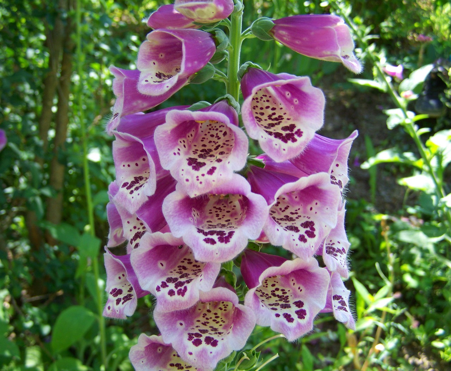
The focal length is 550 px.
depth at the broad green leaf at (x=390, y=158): 15in
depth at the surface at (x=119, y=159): 8in
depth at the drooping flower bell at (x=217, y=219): 8in
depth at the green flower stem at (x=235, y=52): 8in
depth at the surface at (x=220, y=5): 7in
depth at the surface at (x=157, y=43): 8in
